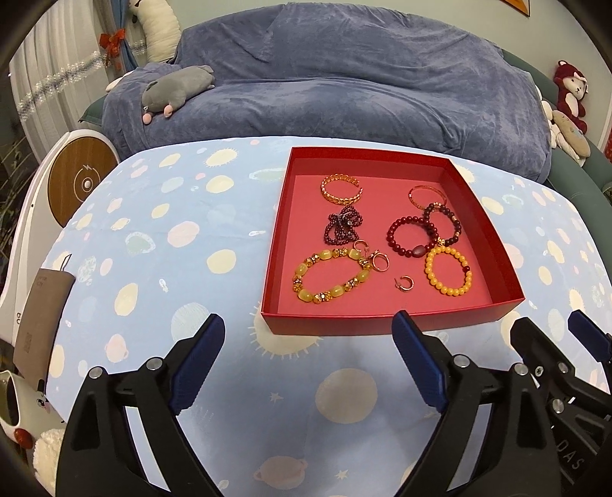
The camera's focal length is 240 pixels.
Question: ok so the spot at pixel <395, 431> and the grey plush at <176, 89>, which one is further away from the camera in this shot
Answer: The grey plush at <176, 89>

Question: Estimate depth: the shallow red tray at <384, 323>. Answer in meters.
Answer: Approximately 0.166 meters

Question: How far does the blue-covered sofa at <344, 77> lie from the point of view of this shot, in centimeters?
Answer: Approximately 91.4 centimeters

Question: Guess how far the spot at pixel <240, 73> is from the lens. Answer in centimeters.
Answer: Approximately 102.3 centimeters

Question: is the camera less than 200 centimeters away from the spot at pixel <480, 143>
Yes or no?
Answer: Yes

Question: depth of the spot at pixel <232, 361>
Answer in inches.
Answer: Approximately 7.2 inches

